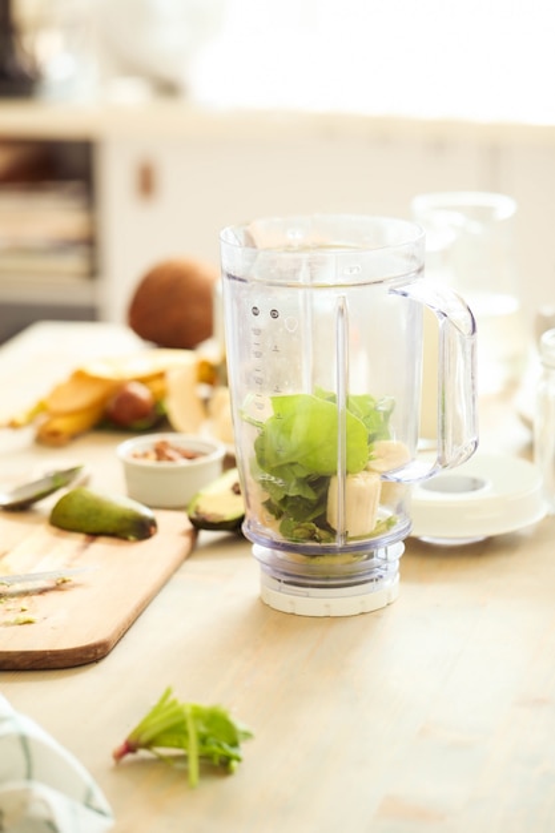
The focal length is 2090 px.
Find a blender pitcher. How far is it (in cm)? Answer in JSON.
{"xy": [337, 399], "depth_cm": 126.4}
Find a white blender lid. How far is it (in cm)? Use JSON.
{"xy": [478, 500], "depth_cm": 139.6}
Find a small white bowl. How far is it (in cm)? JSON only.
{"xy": [169, 473], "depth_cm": 148.8}
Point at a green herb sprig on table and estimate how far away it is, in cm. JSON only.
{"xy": [188, 735], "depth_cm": 112.4}
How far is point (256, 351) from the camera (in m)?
1.30
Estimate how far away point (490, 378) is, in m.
1.80
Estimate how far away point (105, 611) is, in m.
1.28
